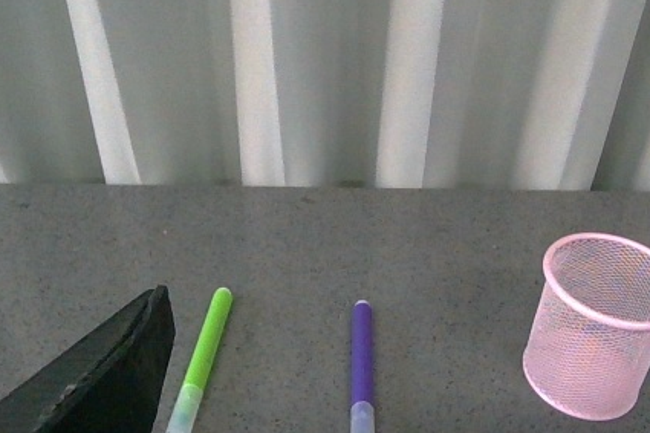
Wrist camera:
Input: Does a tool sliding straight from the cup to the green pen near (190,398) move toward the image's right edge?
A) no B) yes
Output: A)
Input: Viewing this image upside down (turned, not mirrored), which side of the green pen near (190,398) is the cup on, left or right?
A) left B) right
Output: A)
